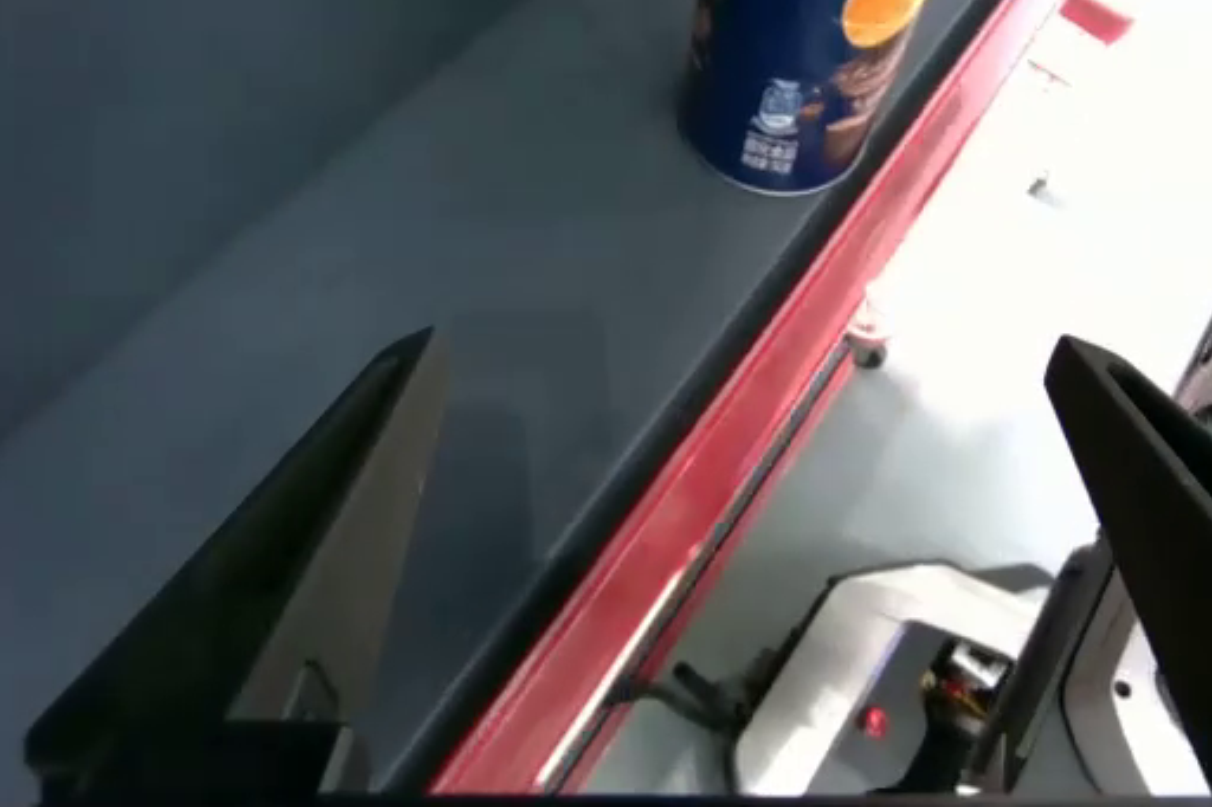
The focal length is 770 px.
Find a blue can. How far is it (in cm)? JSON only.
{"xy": [803, 15], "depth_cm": 20.0}
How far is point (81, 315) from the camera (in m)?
0.22
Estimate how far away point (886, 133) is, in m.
0.28
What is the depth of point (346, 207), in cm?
24.3
